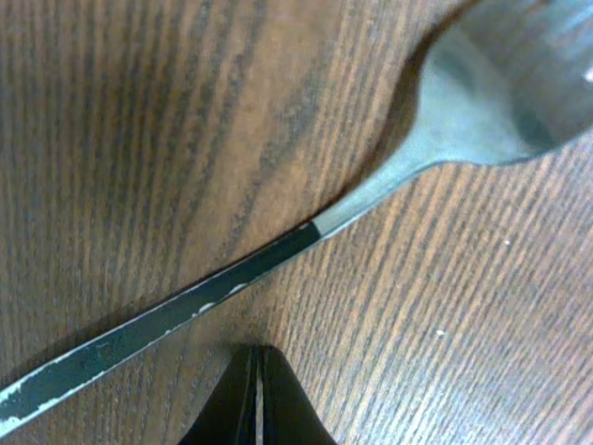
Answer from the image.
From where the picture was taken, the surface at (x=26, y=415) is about 11.3 cm away.
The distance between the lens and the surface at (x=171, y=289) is 9.2 cm.
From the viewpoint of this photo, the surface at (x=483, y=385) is 9.3 cm away.
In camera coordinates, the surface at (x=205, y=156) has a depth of 8.0 cm.
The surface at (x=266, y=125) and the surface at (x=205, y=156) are 1.4 cm apart.
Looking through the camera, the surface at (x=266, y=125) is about 7.6 cm away.
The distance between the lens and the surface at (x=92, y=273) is 9.2 cm.
